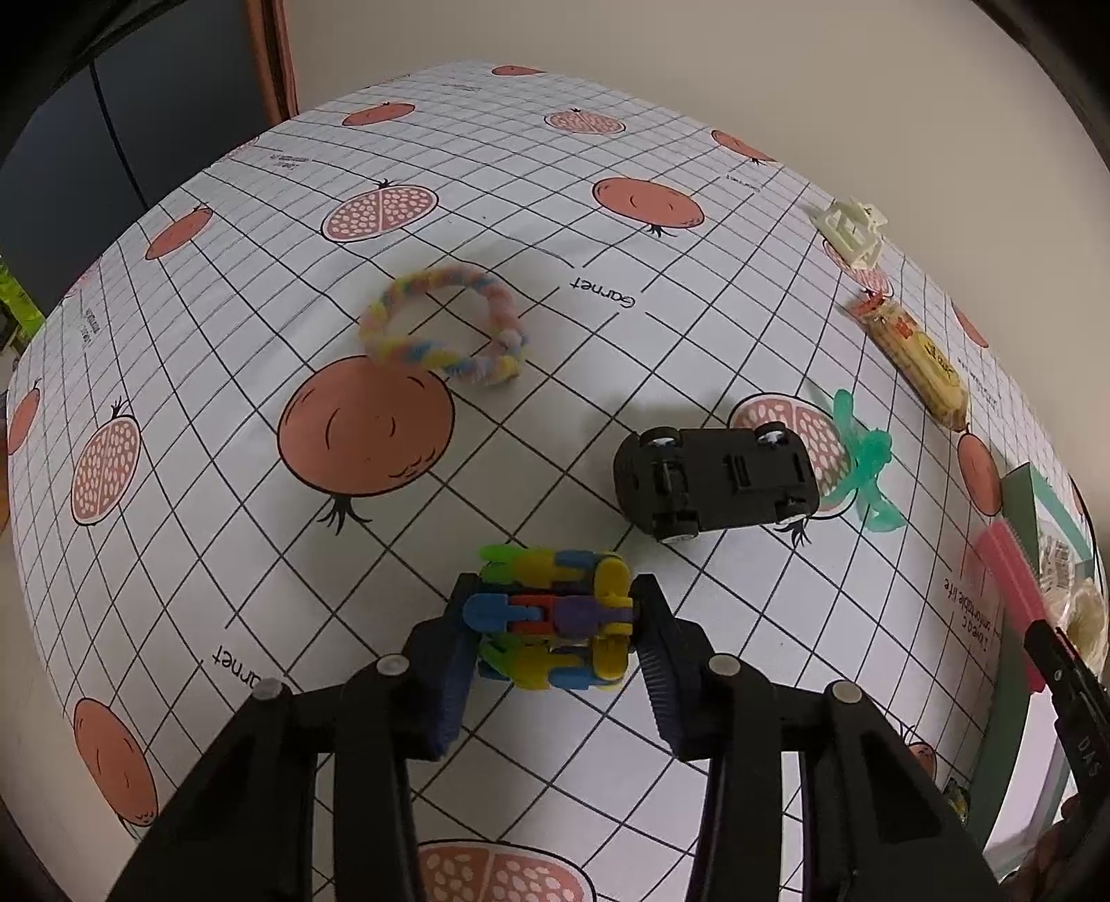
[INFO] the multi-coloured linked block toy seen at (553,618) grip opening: 4 centimeters.
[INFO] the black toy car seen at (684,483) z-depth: 12 centimeters.
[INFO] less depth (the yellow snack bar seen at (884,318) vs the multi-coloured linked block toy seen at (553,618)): The multi-coloured linked block toy.
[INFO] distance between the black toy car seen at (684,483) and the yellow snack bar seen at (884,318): 19 centimeters.
